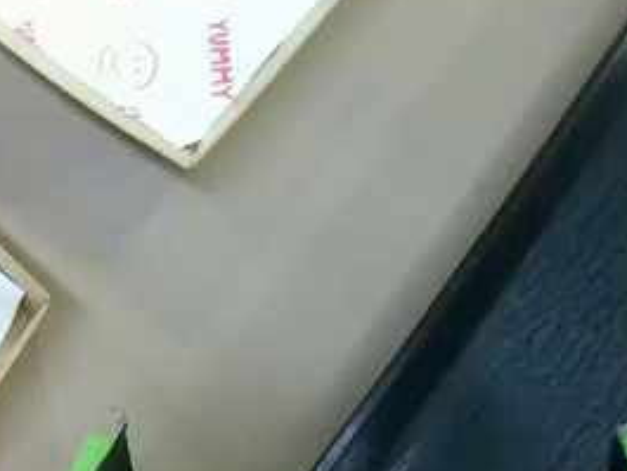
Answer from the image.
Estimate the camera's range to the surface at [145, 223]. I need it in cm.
24.9 centimetres.
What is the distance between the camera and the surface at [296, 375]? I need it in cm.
24.7 centimetres.
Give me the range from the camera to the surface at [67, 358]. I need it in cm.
24.1 centimetres.
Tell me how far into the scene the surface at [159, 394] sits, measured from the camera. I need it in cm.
24.2 centimetres.
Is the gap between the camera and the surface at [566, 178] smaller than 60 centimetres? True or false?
True.
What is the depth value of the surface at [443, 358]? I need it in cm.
24.4 centimetres.
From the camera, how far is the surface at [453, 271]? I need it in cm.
23.0 centimetres.
